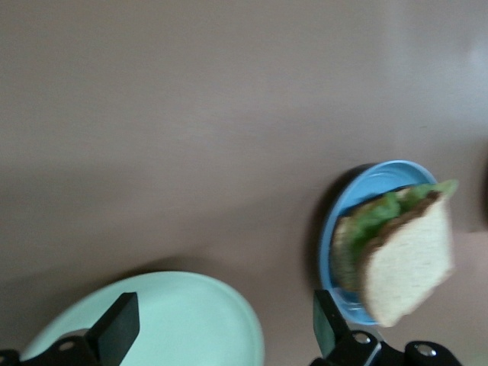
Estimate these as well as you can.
Q: How should the TCP move vertically in its camera image, up or down, to point straight at the blue plate at (360, 191)?
A: It's up.
Q: What's the spacing between the jaw tips and the sandwich at (404, 260)?
A: Something like 24.5 centimetres.
Q: how far left-right is the blue plate at (360, 191) relative to the hand
A: Close to 14.4 centimetres to the right.
Q: how far ahead along the gripper direction is the blue plate at (360, 191)
A: 18.8 centimetres in the pointing direction.
